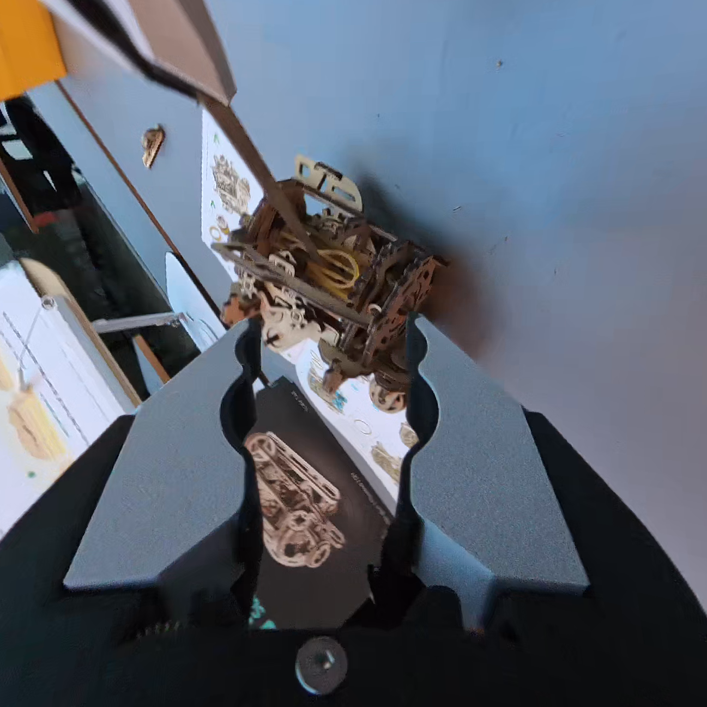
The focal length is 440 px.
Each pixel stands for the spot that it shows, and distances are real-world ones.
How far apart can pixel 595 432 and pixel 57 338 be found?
1.527 ft

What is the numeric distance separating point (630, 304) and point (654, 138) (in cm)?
5.0

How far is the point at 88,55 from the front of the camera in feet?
1.288

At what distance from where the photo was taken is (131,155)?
442 millimetres

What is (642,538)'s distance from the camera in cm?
6.9

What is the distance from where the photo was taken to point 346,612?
349 mm

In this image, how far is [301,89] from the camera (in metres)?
0.208

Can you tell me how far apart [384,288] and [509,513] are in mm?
126

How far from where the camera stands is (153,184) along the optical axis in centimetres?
43.7

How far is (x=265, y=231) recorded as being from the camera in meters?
0.192

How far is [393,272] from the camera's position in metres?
0.184

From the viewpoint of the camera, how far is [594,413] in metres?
0.177

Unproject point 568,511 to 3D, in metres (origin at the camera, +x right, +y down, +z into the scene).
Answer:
(0.035, 0.026, 0.073)

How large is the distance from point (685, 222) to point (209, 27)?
0.136 metres

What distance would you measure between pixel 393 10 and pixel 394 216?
0.247ft

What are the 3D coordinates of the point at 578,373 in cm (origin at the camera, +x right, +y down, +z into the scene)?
(8.7, 0.8, 17.4)

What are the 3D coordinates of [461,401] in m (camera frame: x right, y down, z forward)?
(0.023, 0.010, 0.097)

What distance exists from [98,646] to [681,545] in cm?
20.6
